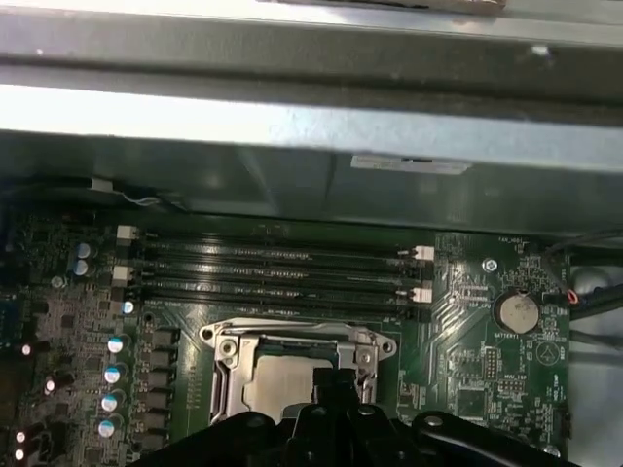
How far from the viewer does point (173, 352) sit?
19.8cm

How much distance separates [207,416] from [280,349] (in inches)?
2.02

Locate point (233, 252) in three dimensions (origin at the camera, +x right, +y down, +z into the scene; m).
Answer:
(-0.040, 0.008, 0.204)

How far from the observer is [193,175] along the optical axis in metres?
0.140

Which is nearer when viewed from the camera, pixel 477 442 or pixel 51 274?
pixel 477 442

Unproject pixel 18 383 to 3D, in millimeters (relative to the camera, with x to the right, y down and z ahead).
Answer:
(-148, 75, 195)

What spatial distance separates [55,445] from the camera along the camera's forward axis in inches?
7.63

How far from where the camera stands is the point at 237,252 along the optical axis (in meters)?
0.204

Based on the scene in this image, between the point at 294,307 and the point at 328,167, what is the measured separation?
109 millimetres

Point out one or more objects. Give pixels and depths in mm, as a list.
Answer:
- round coin battery (516, 311): 197 mm

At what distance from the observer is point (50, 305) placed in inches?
7.99

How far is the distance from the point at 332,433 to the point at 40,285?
0.601 feet

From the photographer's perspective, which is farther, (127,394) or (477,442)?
(127,394)

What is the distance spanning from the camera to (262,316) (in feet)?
0.662

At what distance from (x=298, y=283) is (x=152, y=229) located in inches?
3.24

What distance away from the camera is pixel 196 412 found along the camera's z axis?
198 mm

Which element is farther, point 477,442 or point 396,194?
point 396,194

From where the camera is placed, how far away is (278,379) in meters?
0.192
